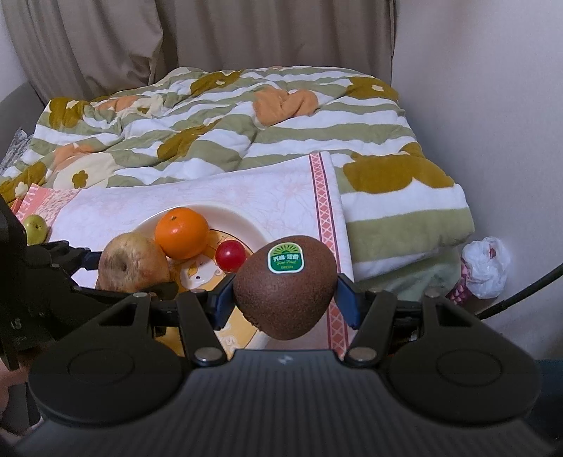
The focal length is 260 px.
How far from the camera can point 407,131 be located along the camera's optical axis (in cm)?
69.5

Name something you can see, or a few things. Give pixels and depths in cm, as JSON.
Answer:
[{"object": "green-striped quilt", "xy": [229, 116], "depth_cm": 74.6}, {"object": "brown kiwi", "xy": [284, 287], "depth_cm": 11.4}, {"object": "apple", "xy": [131, 263], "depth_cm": 20.3}, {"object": "white bag", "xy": [487, 262], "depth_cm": 51.3}]

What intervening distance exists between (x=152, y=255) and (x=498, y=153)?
75.9cm

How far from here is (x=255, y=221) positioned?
266mm

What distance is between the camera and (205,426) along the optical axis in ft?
0.111

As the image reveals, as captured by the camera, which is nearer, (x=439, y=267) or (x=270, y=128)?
(x=439, y=267)

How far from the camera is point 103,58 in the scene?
961 millimetres

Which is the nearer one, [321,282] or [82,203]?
[321,282]

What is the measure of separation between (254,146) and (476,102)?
67.3 cm

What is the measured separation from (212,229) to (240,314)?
106 millimetres

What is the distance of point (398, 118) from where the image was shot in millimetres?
734

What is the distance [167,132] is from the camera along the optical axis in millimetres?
786

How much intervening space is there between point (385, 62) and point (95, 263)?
1.371 meters

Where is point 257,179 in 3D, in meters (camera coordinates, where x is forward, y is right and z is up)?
(0.357, -0.036, 0.050)

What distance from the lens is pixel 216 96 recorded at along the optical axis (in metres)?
0.945

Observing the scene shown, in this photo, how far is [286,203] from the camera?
0.323 m

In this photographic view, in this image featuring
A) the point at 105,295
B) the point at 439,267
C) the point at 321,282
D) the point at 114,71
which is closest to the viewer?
the point at 321,282

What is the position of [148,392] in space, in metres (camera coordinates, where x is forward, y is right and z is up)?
(0.039, -0.028, -0.036)
